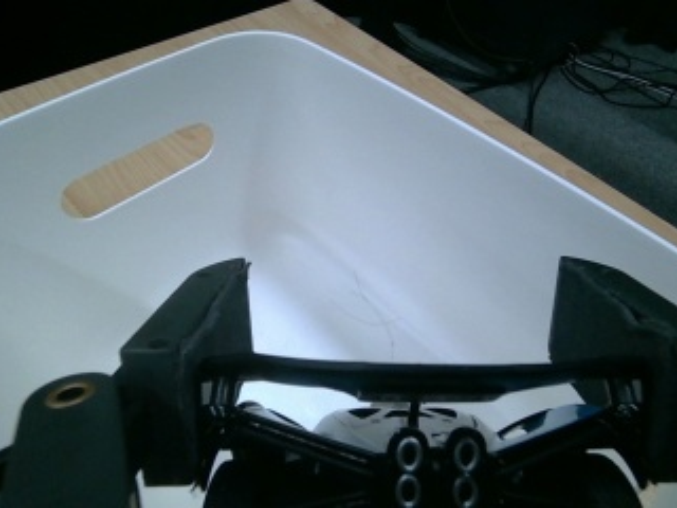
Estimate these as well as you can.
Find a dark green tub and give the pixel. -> not in this picture
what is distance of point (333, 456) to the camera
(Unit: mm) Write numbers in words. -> sixty-seven millimetres
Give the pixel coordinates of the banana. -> no banana in this image
